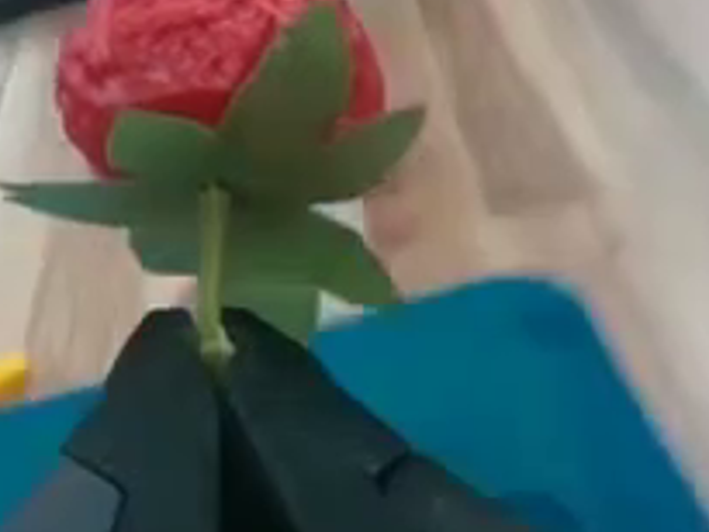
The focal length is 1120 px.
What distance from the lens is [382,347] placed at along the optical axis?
298mm

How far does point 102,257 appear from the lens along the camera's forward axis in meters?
0.445

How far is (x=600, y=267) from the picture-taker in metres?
0.390

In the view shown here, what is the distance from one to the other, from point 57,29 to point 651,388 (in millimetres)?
409

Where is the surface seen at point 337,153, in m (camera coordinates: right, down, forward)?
(-0.002, -0.011, 0.108)

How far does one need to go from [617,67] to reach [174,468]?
1.413 feet

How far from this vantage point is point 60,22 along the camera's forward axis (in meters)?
0.631

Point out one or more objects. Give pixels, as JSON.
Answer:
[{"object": "red strawberry", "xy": [219, 43]}]

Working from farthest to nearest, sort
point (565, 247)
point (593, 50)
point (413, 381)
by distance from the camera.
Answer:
point (593, 50) → point (565, 247) → point (413, 381)

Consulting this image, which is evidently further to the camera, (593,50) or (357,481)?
(593,50)

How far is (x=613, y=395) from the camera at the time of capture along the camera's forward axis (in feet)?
0.913

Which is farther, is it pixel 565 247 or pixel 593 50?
pixel 593 50

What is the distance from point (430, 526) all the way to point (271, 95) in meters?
0.044

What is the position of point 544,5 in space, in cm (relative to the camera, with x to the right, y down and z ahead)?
(8.2, -11.8, 52.8)

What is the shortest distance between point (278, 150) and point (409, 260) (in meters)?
0.307

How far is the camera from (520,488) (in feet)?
1.068

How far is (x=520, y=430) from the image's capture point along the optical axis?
1.037 ft

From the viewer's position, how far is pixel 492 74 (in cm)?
49.1
